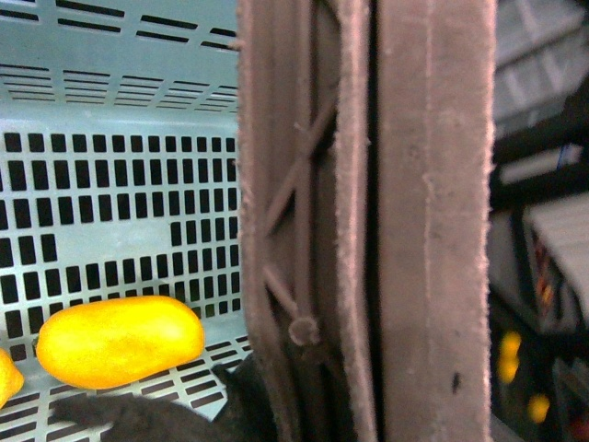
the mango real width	61 mm
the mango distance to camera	256 mm
